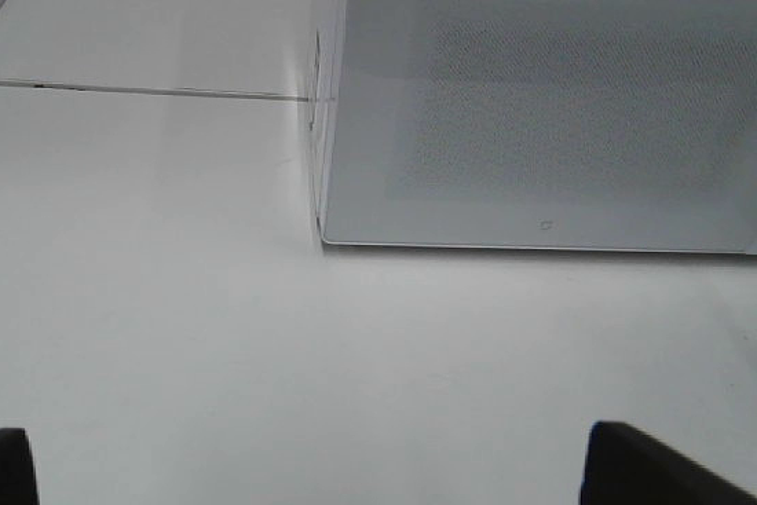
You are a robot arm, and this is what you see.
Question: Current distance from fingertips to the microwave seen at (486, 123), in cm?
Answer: Straight-line range from the fingertips to the microwave seen at (486, 123): 38.8 centimeters.

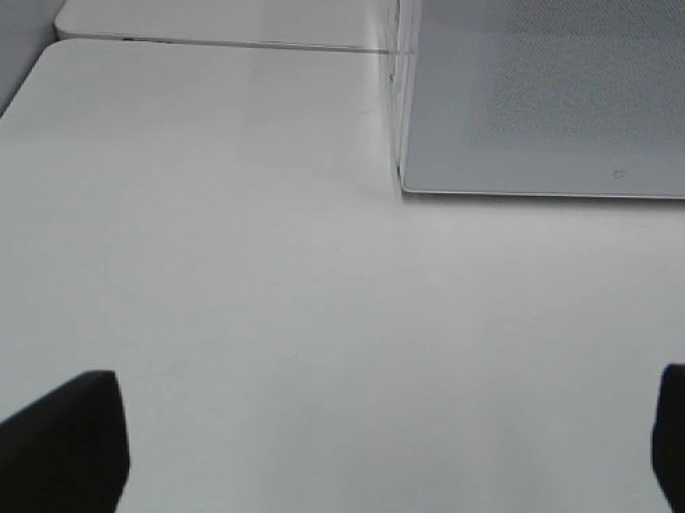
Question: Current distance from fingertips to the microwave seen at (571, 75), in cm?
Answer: Straight-line range from the fingertips to the microwave seen at (571, 75): 39.1 centimeters.

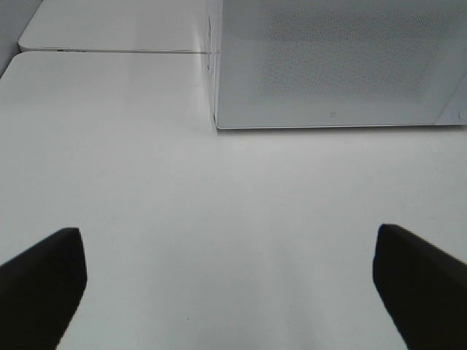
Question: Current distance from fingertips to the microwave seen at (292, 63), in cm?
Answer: Straight-line range from the fingertips to the microwave seen at (292, 63): 37.9 centimeters.

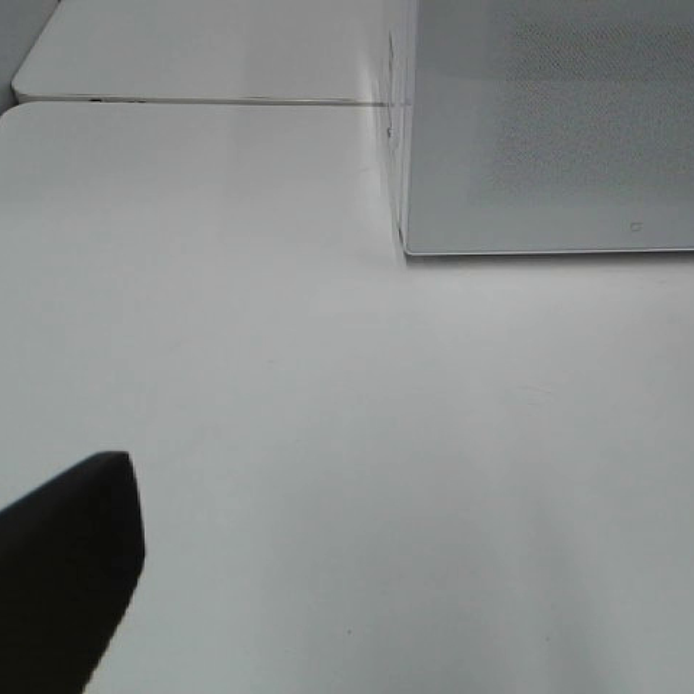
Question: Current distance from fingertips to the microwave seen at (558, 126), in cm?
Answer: Straight-line range from the fingertips to the microwave seen at (558, 126): 37.9 centimeters.

